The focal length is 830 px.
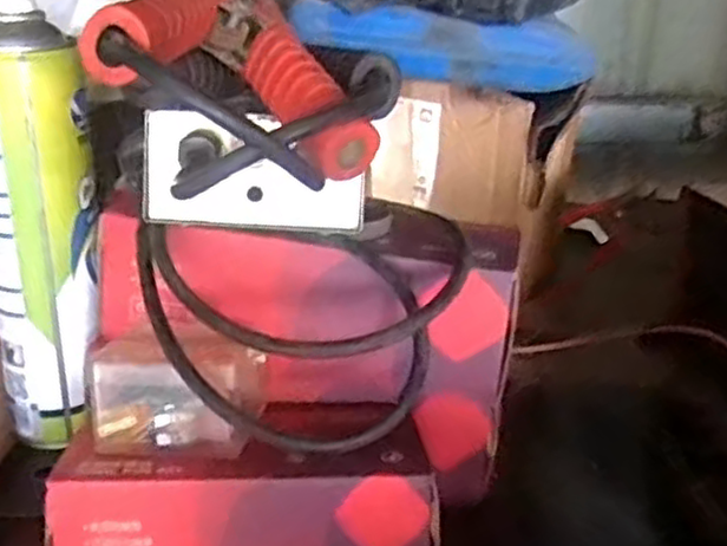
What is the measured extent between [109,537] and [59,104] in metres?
0.222

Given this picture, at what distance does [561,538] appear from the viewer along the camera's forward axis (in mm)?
763

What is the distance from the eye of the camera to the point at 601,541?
0.746 metres

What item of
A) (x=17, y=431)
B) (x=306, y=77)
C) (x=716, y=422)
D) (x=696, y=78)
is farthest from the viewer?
(x=696, y=78)

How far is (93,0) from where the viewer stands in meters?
0.727

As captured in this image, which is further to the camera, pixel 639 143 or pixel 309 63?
pixel 639 143

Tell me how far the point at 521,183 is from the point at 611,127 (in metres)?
0.478

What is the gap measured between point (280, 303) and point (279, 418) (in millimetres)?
62

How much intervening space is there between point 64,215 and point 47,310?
55mm

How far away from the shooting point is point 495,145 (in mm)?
706

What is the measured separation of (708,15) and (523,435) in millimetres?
607

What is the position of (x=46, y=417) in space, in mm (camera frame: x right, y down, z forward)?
(-191, 87, 495)

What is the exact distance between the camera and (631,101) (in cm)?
109.4

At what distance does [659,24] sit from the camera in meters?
1.057

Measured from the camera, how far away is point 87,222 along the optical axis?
0.466m

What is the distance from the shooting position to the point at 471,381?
1.464 ft

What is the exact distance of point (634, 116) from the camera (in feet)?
3.623

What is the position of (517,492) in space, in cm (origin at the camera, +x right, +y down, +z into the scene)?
(14.1, 20.1, 77.6)

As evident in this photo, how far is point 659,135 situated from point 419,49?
57.3 cm

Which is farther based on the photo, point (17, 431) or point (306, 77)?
point (17, 431)

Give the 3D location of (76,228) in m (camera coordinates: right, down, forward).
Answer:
(-0.162, -0.025, 0.462)

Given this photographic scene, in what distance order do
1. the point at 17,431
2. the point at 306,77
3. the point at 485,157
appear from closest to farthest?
the point at 306,77, the point at 17,431, the point at 485,157

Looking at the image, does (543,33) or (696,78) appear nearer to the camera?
(543,33)
